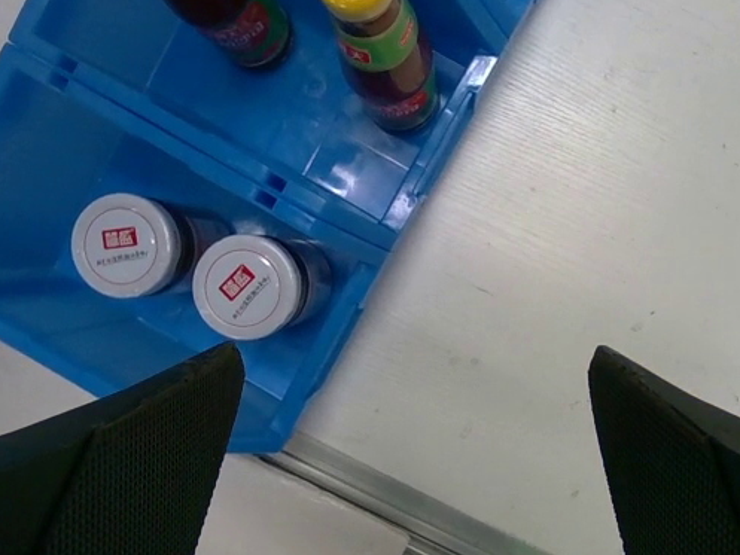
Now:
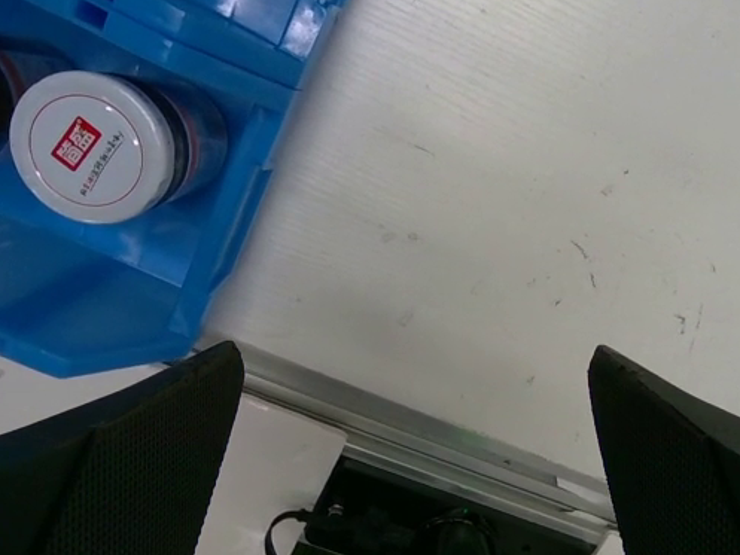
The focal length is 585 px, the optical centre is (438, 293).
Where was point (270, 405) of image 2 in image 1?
[345, 504]
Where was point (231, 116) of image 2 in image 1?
[336, 267]
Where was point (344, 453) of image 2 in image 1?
[406, 554]
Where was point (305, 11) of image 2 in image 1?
[403, 198]
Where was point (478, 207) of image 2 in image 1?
[528, 339]
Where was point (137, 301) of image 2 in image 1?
[252, 404]
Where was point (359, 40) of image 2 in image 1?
[437, 210]
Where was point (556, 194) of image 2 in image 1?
[593, 330]
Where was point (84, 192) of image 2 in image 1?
[235, 316]
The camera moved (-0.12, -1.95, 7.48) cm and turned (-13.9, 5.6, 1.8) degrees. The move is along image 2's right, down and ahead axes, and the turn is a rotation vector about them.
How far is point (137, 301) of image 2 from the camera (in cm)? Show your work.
Match in image 1: (252, 404)
Lens distortion: small
Corrected for the turn = (252, 404) rotated by (13.9, -5.6, -1.8) degrees = (192, 269)
Parallax in x = 192 - 137 = 55 px
Pixels from centre = 192 - 438 = -246 px
Depth = (focal length * move right - pixels from centre * move ahead) / parallax = (585 * (-0.12) - (-246) * 7.48) / 55 = (-70.2 - (-1840.08)) / 55 = 1769.88 / 55 = 32.2 cm
